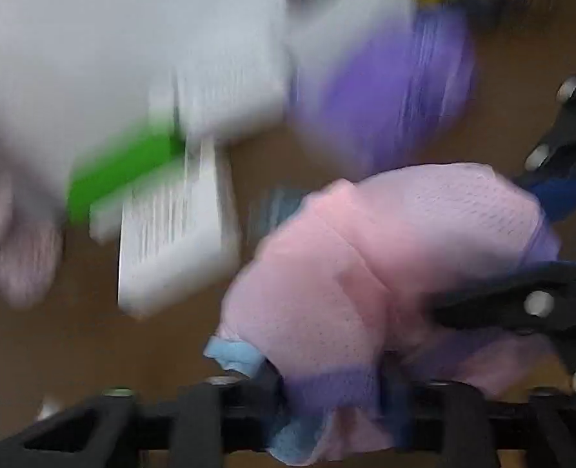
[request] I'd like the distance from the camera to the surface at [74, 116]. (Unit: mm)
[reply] Around 573 millimetres
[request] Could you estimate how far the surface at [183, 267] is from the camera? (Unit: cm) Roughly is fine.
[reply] Around 41 centimetres
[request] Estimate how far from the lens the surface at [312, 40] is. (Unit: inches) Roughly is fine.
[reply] Around 13 inches
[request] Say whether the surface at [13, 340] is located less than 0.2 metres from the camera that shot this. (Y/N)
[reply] N
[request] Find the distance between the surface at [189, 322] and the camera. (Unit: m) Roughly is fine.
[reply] Around 0.39 metres
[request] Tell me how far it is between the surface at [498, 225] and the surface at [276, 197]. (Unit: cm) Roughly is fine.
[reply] Around 29 centimetres
